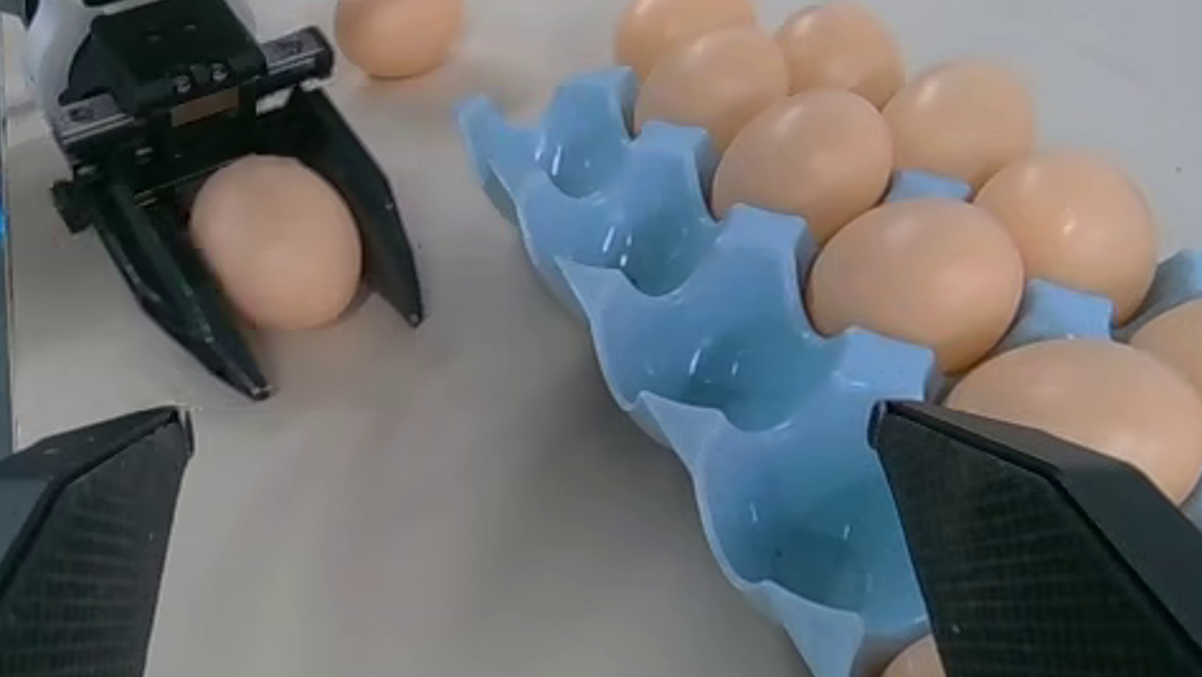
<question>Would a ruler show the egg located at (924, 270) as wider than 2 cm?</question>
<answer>Yes</answer>
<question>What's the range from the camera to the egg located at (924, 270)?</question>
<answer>Estimated at 20.6 cm.</answer>
